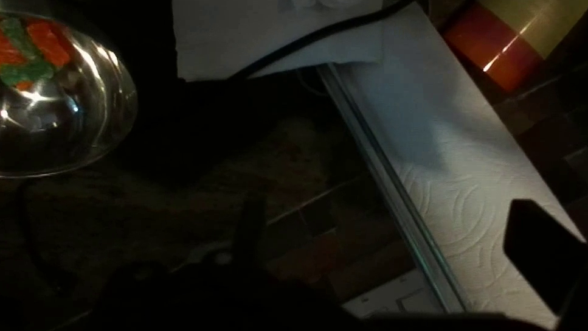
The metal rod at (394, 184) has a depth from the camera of 256 mm.
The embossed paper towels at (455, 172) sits 249 mm from the camera.
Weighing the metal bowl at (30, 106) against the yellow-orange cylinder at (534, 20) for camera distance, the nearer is the metal bowl.
